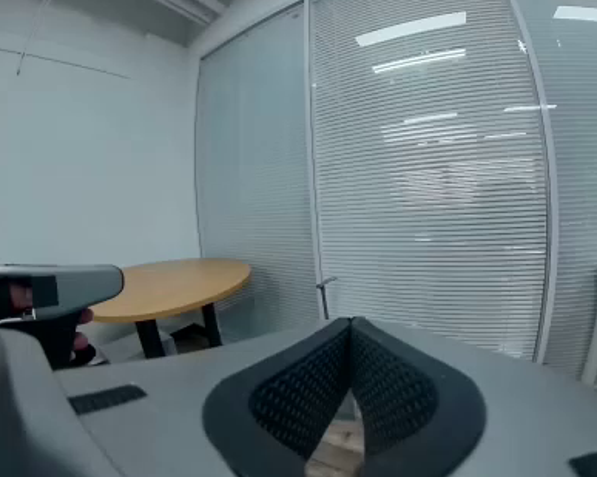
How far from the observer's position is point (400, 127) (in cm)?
78.6

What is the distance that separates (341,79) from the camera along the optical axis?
0.89 m

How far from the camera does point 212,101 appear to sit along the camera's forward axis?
1413 millimetres

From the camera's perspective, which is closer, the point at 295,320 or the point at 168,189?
the point at 295,320

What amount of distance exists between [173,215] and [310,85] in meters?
1.18

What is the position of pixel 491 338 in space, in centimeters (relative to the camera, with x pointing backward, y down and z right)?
(-70.3, 43.5, 73.8)

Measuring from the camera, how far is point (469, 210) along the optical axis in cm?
69.3

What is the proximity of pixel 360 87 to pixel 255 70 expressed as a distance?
2.281 ft

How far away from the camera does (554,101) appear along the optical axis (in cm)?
41.5

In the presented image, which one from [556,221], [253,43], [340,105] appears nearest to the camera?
[556,221]

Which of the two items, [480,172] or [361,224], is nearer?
[480,172]

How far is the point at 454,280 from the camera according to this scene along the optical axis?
76.6 centimetres

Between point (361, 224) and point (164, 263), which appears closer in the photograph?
point (361, 224)

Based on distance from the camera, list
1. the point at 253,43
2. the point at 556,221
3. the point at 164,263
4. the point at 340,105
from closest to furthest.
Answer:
the point at 556,221 < the point at 340,105 < the point at 253,43 < the point at 164,263

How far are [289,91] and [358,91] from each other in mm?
386

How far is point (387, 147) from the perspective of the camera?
0.83 meters

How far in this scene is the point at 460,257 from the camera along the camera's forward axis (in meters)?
0.74

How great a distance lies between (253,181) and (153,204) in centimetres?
72.2

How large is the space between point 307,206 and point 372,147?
0.41m

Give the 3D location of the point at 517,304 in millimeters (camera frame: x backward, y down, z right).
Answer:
(-631, 285, 802)

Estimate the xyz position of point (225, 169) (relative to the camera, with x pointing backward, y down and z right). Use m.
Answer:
(-1.387, -0.407, -0.448)

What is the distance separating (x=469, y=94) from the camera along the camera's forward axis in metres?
0.61

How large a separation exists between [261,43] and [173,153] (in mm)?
906
